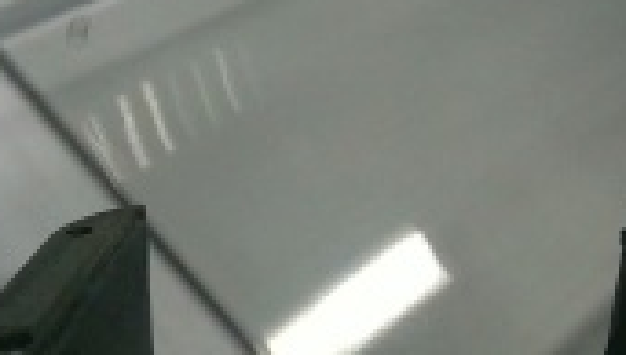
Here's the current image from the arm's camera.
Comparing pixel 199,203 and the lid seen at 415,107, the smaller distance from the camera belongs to pixel 199,203.
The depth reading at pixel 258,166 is 152 millimetres.
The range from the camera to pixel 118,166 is 145 millimetres.
